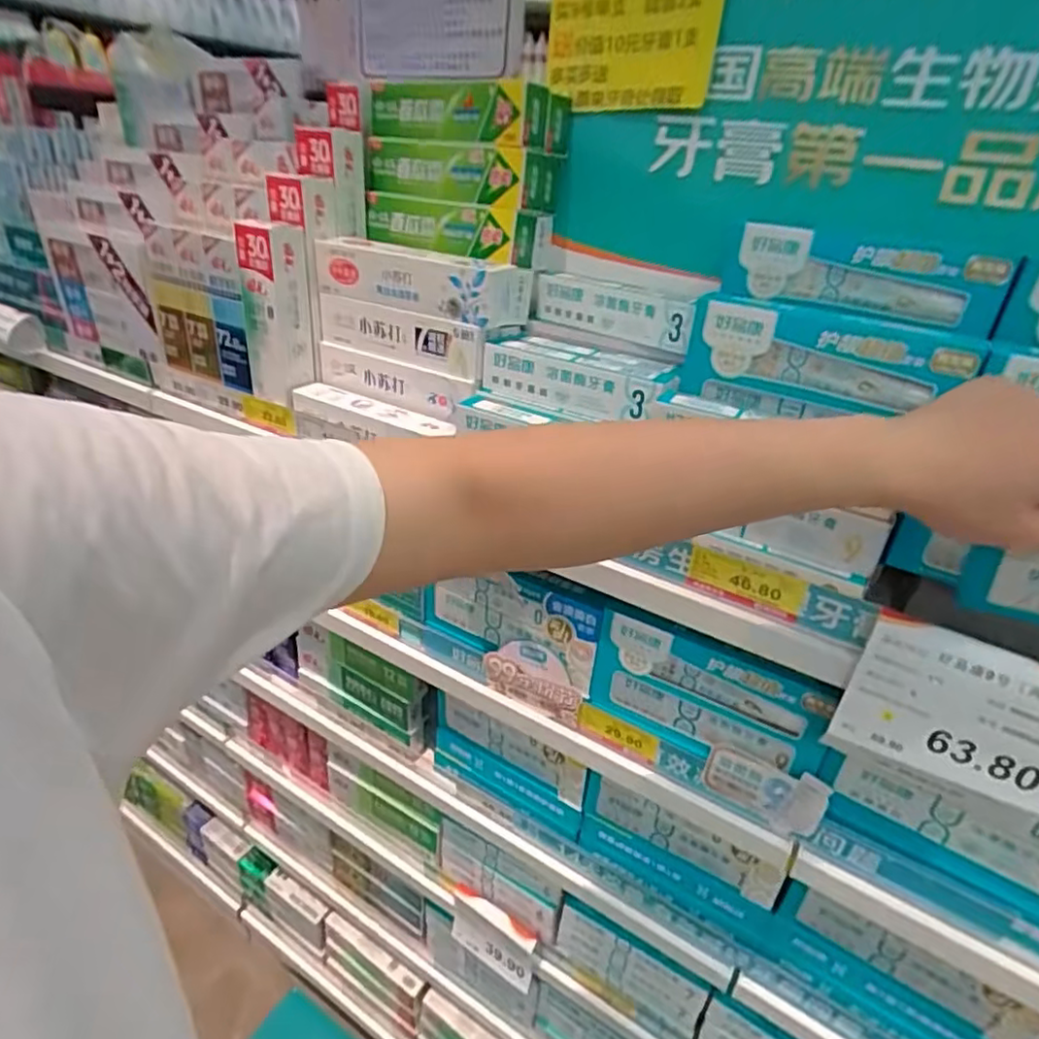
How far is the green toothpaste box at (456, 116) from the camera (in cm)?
72.4
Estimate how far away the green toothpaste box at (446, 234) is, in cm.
73.9
